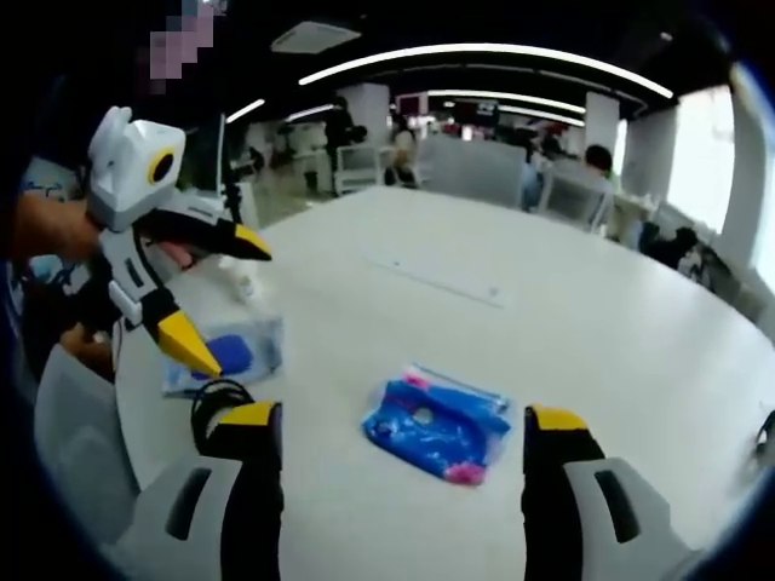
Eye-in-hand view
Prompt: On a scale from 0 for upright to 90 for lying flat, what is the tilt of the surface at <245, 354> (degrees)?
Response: Around 87°

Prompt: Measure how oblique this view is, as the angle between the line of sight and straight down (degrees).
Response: Around 55°

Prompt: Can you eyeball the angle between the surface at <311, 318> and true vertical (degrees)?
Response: Around 90°

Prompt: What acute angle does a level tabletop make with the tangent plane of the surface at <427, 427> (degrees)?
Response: Around 14°

